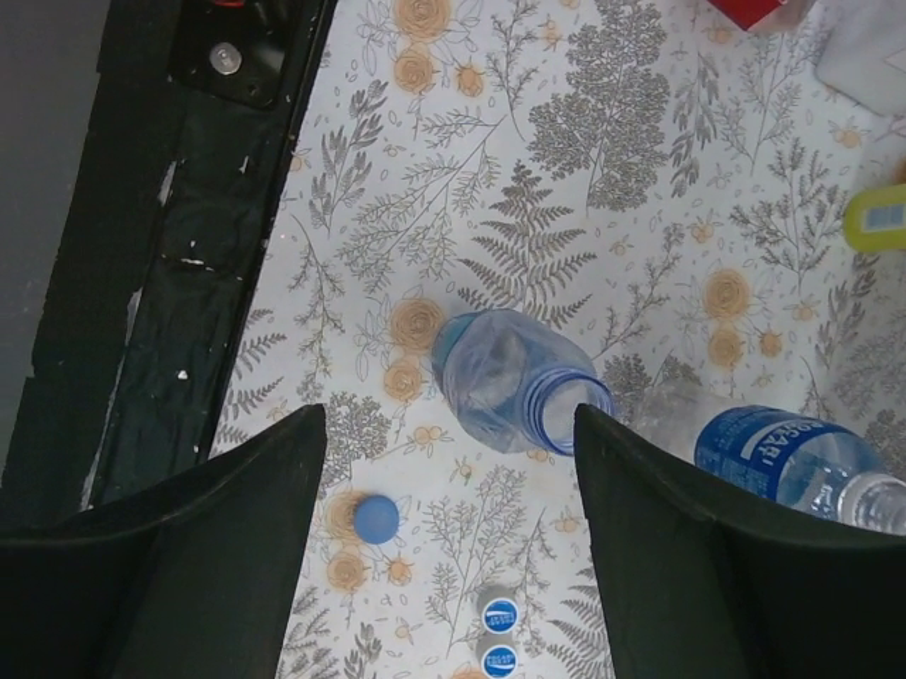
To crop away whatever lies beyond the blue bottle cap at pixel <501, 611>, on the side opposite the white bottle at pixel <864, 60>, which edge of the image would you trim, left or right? left
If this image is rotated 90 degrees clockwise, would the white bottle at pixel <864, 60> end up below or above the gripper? below
